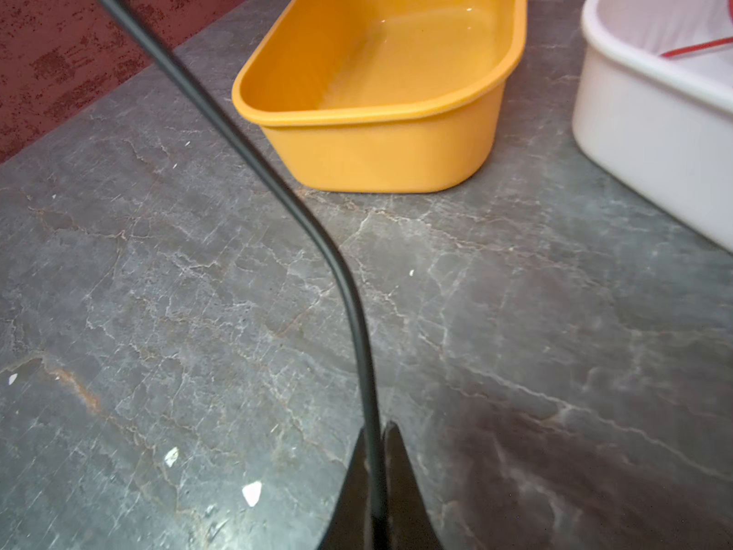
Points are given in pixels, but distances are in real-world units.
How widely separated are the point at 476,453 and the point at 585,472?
0.125ft

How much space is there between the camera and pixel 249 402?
15.9 cm

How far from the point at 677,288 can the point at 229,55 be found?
0.478 metres

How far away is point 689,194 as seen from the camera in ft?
0.421

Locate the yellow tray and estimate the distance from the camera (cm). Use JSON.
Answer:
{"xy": [392, 152], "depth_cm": 16.2}

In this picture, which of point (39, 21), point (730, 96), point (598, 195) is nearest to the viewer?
point (730, 96)

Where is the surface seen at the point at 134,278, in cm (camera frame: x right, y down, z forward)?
(-16.6, 0.2, 22.5)

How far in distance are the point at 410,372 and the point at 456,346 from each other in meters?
0.024

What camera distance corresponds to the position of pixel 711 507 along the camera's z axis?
0.332ft

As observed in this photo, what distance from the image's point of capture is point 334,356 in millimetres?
159

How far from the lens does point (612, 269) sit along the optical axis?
0.476 ft

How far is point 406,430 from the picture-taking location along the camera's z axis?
0.135 m

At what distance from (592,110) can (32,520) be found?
336 millimetres

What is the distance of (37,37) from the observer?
39.6cm

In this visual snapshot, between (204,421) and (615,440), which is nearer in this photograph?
(615,440)

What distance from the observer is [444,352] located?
0.147 metres

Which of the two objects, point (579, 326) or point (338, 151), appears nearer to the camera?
point (579, 326)

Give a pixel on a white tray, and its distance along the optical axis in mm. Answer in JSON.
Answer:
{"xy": [677, 142], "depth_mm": 120}

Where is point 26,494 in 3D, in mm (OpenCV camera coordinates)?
(-173, 105, 165)
